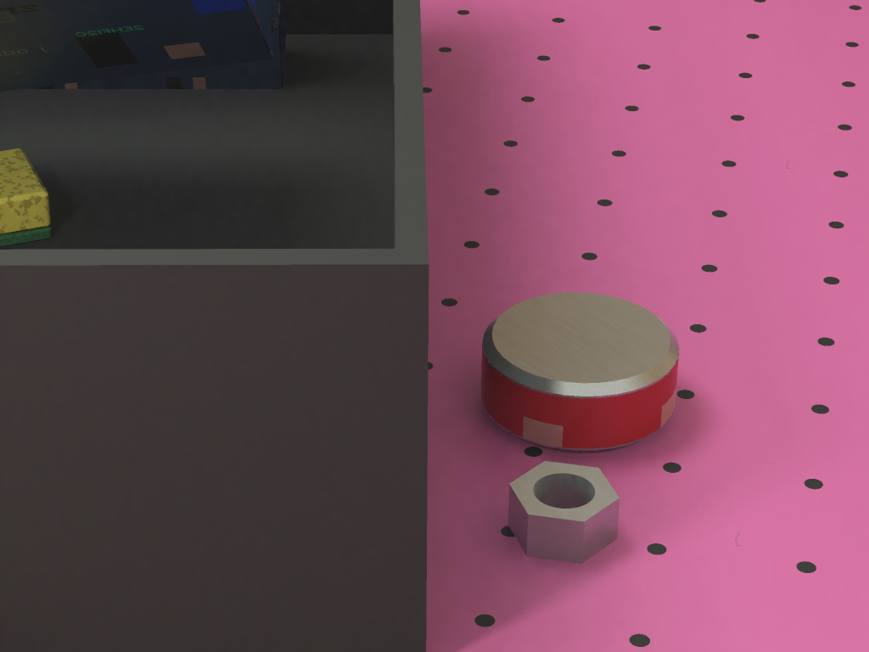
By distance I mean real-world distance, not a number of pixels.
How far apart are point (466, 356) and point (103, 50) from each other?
0.759ft

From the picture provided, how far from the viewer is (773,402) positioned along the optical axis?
975mm

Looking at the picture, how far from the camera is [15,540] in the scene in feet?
2.566

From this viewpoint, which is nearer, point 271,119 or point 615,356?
point 615,356

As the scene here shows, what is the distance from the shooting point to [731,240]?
1.105 m

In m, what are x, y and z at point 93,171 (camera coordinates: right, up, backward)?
(-0.179, 0.081, -1.161)

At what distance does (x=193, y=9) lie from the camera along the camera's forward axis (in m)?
1.013

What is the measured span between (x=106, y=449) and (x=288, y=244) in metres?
0.342

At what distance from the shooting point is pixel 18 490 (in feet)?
2.531

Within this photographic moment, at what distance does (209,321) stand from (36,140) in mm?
484

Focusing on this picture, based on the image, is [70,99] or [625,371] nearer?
[625,371]

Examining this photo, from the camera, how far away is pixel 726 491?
91.6 centimetres

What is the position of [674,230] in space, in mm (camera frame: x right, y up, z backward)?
(121, 48, -1114)

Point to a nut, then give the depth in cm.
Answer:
(563, 512), 86.6 cm

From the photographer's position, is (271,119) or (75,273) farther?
(271,119)

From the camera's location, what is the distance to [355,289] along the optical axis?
733 mm

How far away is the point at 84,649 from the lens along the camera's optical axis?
80.7 cm

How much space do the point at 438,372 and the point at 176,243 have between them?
0.173 metres
